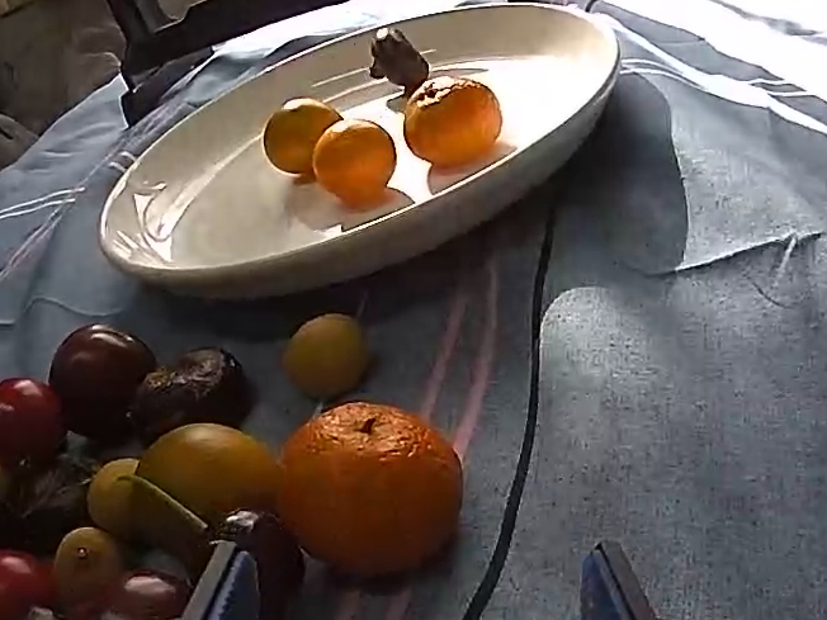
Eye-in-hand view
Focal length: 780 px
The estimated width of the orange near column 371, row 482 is 4.2 centimetres.
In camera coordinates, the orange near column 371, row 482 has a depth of 17.1 centimetres.
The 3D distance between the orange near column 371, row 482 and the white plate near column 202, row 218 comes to 24.2 centimetres.
